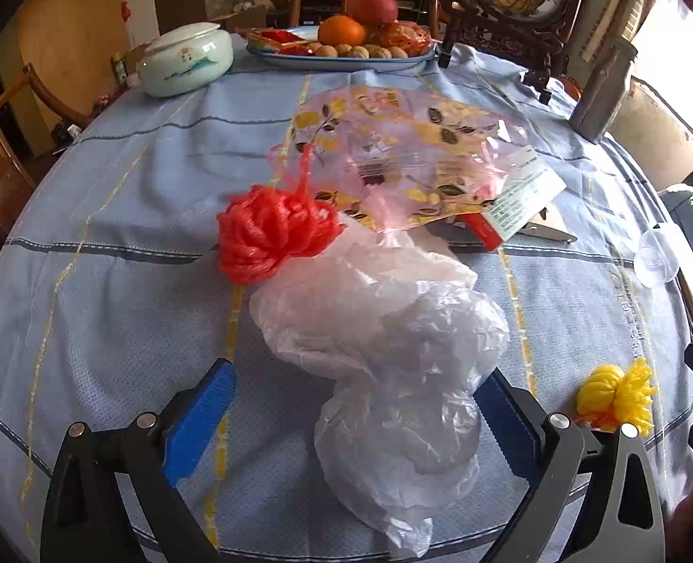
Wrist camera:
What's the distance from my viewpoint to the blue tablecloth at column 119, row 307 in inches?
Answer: 5.1 inches
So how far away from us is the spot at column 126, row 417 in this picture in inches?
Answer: 4.0 inches
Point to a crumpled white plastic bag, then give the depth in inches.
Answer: column 390, row 354, 3.5 inches
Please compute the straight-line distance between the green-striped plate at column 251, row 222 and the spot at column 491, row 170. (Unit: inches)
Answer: I can't tell, because I don't see any green-striped plate.
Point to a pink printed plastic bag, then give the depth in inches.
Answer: column 399, row 158, 3.7 inches
